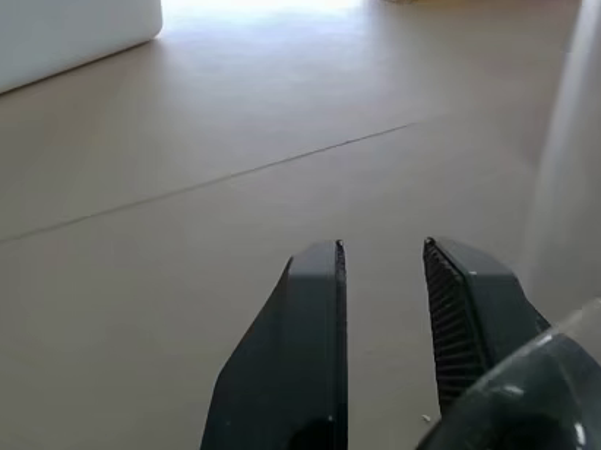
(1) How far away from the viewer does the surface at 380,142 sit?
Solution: 29.9 centimetres.
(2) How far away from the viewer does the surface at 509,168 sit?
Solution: 26.8 centimetres.
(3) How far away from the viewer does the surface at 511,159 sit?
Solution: 27.4 centimetres.
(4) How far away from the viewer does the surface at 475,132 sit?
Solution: 29.9 centimetres.
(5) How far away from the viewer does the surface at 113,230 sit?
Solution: 25.3 centimetres.
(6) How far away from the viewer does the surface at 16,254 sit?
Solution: 24.2 centimetres.
